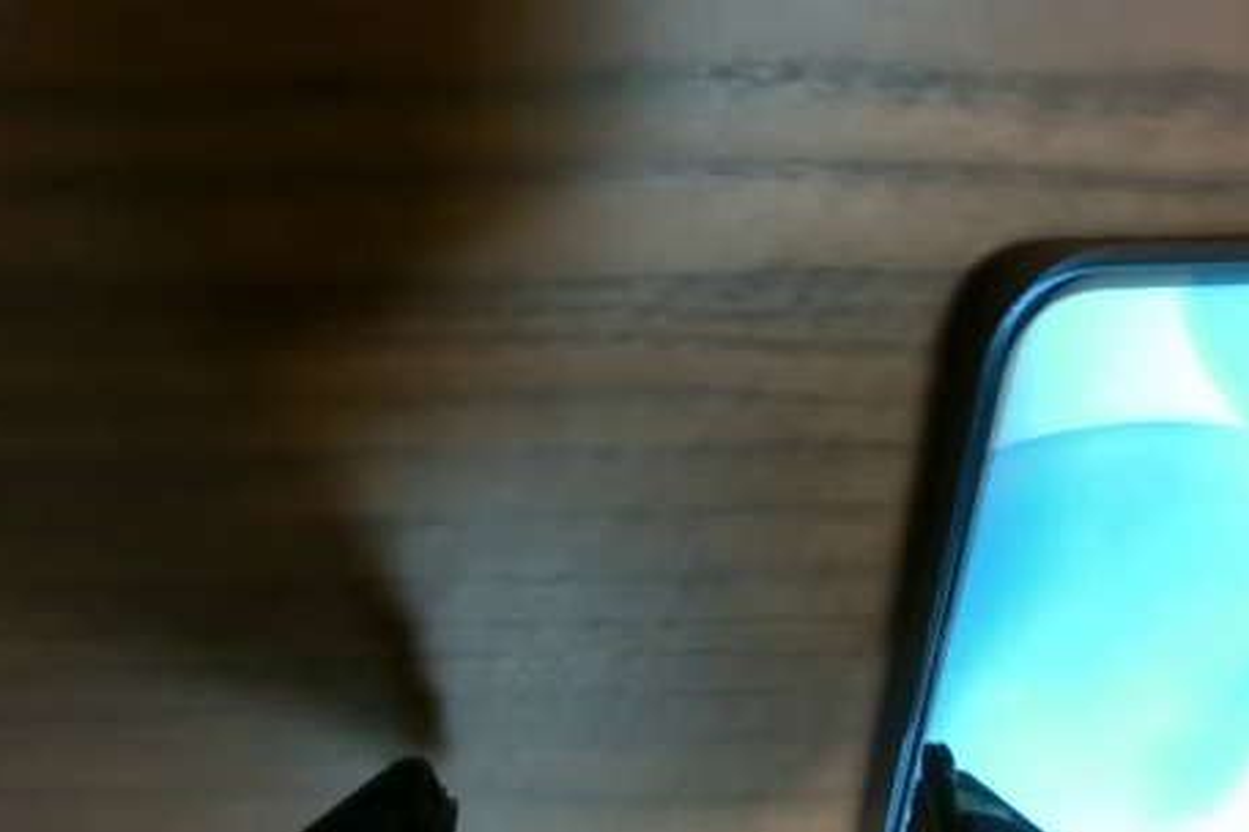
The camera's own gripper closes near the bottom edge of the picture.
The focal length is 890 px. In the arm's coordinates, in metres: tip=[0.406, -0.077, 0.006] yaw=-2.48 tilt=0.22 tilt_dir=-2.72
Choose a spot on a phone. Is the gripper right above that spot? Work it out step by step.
Phone: at (1244, 452)
Where the gripper would land: (654, 716)
Offset right in the picture: about 0.062 m
Offset up in the picture: about 0.034 m
Picture right, in the arm's axes = (cos(yaw), sin(yaw)) = (cos(-2.48), sin(-2.48)) = (-0.789, -0.614)
Picture up, in the arm's axes = (-sin(yaw), cos(yaw)) = (0.614, -0.789)
Move = offset right * picture right + offset up * picture up = 0.062 * (-0.789, -0.614) + 0.034 * (0.614, -0.789) = (-0.028, -0.065) m
New position = tip + move = (0.406, -0.077) + (-0.028, -0.065) = (0.378, -0.142) m
Length of the move = sqrt((-0.028)^2 + (-0.065)^2) = 0.071 m
Lined up (within 0.02 m)? 0.071 >= 0.02, so no
